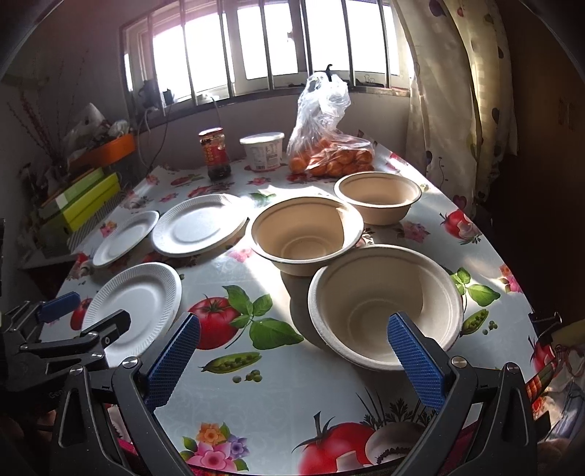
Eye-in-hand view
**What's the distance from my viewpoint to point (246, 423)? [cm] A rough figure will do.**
13 centimetres or so.

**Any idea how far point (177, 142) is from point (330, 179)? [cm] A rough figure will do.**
Looks like 60 centimetres.

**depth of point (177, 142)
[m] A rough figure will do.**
Approximately 0.69 metres.

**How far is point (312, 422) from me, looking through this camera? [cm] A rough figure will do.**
Somewhere near 13 centimetres.

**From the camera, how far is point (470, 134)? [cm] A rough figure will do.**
Roughly 38 centimetres.

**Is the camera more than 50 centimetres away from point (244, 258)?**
no

